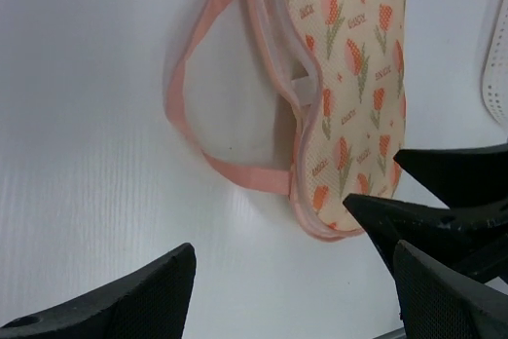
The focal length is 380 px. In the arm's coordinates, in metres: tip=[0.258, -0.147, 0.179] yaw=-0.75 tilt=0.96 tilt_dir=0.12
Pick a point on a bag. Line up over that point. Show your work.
Bag: at (327, 19)
Where the gripper would land: (133, 193)
Offset right in the picture ≈ 0.140 m
Offset up in the picture ≈ 0.129 m
Picture right, in the arm's axes = (cos(yaw), sin(yaw)) = (cos(-0.75), sin(-0.75)) = (0.732, -0.682)
Picture up, in the arm's axes = (-sin(yaw), cos(yaw)) = (0.682, 0.732)
Move = offset right × picture right + offset up × picture up = 0.140 × (0.732, -0.682) + 0.129 × (0.682, 0.732) = (0.190, -0.001) m
New position = tip + move = (0.258, -0.147) + (0.190, -0.001) = (0.448, -0.148) m
Distance to move = √(0.190² + (-0.001)²) = 0.190 m
Lined up before moving (within 0.02 m)? 0.190 ≥ 0.02, so no
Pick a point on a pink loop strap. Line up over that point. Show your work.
Pink loop strap: at (267, 180)
Where the gripper would land: (133, 193)
Offset right in the picture ≈ 0.103 m
Offset up in the picture ≈ 0.002 m
Picture right, in the arm's axes = (cos(yaw), sin(yaw)) = (cos(-0.75), sin(-0.75)) = (0.732, -0.682)
Picture up, in the arm's axes = (-sin(yaw), cos(yaw)) = (0.682, 0.732)
Move = offset right × picture right + offset up × picture up = 0.103 × (0.732, -0.682) + 0.002 × (0.682, 0.732) = (0.077, -0.069) m
New position = tip + move = (0.258, -0.147) + (0.077, -0.069) = (0.335, -0.216) m
Distance to move = √(0.077² + (-0.069)²) = 0.103 m
Lined up before moving (within 0.02 m)? 0.103 ≥ 0.02, so no
